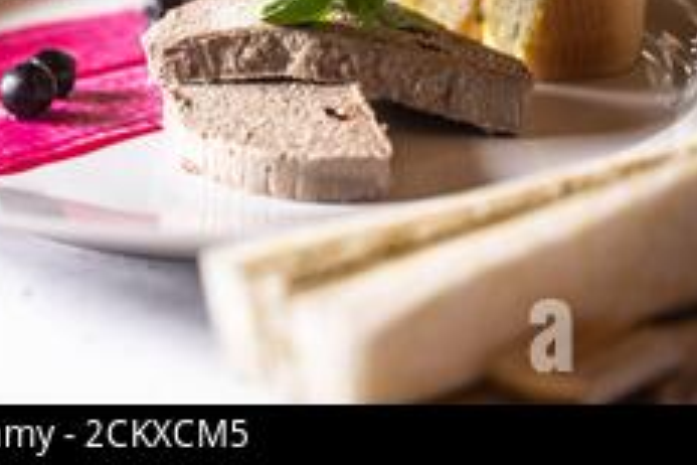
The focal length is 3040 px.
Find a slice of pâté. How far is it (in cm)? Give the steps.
Pixel: (282, 137)
Opposite edges: (164, 116), (387, 158)
Span in the image = √((387 − 164)² + (158 − 116)²) = 227 px
Actual span ≈ 4.8 cm
Depth = focal length × actual span ÷ span in the image = 3040 × 4.8 ÷ 227 = 64.3 cm
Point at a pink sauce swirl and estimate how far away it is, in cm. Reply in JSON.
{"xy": [67, 119], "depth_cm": 69.8}
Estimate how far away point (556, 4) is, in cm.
69.4
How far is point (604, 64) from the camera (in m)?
0.698
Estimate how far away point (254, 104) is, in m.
0.658
